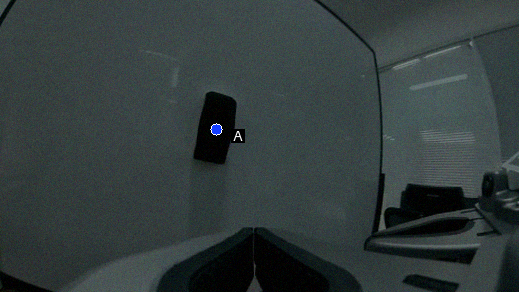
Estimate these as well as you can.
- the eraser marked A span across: 53 millimetres.
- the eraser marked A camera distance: 258 millimetres.
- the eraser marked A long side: 112 millimetres.
